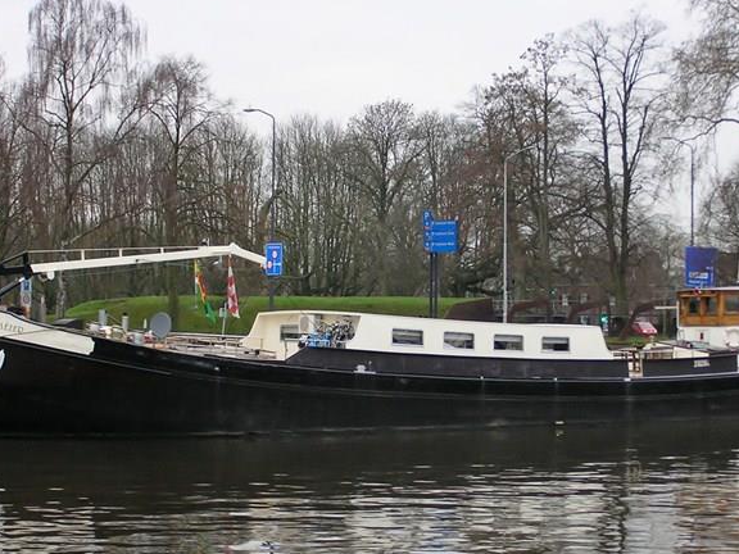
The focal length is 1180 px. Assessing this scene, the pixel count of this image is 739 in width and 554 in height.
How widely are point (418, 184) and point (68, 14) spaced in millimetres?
30090

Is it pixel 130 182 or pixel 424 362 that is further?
pixel 130 182

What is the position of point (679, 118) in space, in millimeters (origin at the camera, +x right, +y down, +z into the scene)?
(12149, -6219, 46027)

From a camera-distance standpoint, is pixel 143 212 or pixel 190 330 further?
pixel 190 330

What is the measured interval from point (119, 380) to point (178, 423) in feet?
5.71

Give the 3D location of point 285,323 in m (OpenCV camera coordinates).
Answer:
(-2.16, 1.21, 30.48)

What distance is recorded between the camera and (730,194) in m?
48.5

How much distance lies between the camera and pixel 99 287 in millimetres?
69105

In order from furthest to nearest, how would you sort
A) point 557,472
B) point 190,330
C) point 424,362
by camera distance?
point 190,330 > point 424,362 > point 557,472

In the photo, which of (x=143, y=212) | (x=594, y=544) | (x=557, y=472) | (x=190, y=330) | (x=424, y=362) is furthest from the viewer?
(x=190, y=330)

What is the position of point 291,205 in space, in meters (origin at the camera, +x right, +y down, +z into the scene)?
(-4.75, -4.36, 72.94)

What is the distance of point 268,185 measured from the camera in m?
72.8

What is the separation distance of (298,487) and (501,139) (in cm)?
3489

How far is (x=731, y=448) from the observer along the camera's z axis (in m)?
27.4

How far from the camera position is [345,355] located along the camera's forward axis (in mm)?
29264

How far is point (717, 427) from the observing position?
106ft

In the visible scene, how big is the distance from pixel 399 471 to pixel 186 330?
36360 millimetres

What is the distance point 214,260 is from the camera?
5184 cm

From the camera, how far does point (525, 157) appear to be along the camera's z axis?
5447 cm

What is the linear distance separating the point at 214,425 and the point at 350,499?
30.6 ft

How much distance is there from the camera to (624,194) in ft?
178

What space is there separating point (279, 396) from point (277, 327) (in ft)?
8.57

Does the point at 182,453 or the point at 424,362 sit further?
the point at 424,362
